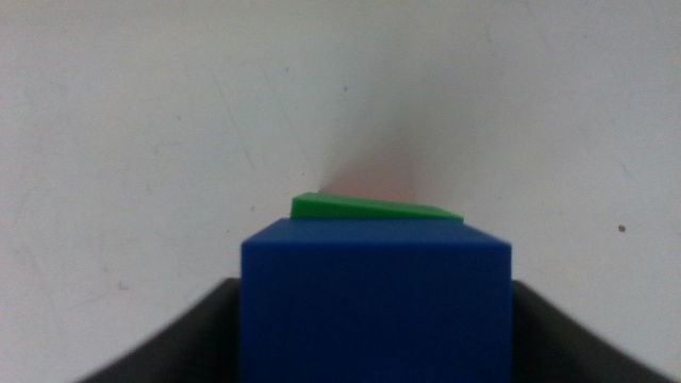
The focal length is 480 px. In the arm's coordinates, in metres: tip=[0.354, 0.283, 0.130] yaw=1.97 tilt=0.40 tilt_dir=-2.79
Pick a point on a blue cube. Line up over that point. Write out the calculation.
Blue cube: at (375, 310)
Spot straight below the gripper: (363, 323)
Offset right in the image: about 0.002 m
Offset up in the image: about 0.006 m
Image right, in the arm's axes = (cos(yaw), sin(yaw)) = (cos(1.97), sin(1.97)) = (-0.389, 0.921)
Image up, in the arm's axes = (-sin(yaw), cos(yaw)) = (-0.921, -0.389)
Move = offset right * image right + offset up * image up = 0.002 * (-0.389, 0.921) + 0.006 * (-0.921, -0.389) = (-0.006, 0.000) m
New position = tip + move = (0.354, 0.283) + (-0.006, 0.000) = (0.348, 0.283) m
Distance to move = sqrt((-0.006)^2 + 0.000^2) = 0.006 m
Lined up before moving (within 0.02 m)? 0.006 < 0.02, so yes
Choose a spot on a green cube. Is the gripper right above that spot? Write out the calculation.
Green cube: at (372, 207)
Spot straight below the gripper: (363, 323)
Offset right in the image: about 0.011 m
Offset up in the image: about 0.030 m
Image right, in the arm's axes = (cos(yaw), sin(yaw)) = (cos(1.97), sin(1.97)) = (-0.389, 0.921)
Image up, in the arm's axes = (-sin(yaw), cos(yaw)) = (-0.921, -0.389)
Move = offset right * image right + offset up * image up = 0.011 * (-0.389, 0.921) + 0.030 * (-0.921, -0.389) = (-0.032, -0.002) m
New position = tip + move = (0.354, 0.283) + (-0.032, -0.002) = (0.322, 0.281) m
Distance to move = sqrt((-0.032)^2 + (-0.002)^2) = 0.032 m
Lined up (within 0.02 m)? 0.032 >= 0.02, so no
